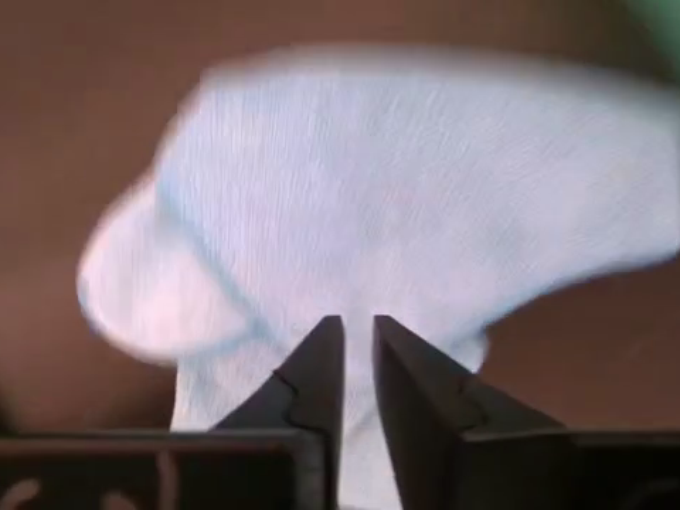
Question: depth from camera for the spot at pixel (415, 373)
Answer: Looks like 76 mm.

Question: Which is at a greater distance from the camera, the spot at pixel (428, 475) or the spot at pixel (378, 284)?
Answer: The spot at pixel (378, 284), it's more distant.

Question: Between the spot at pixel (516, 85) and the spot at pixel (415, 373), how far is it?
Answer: They're about 119 mm apart.

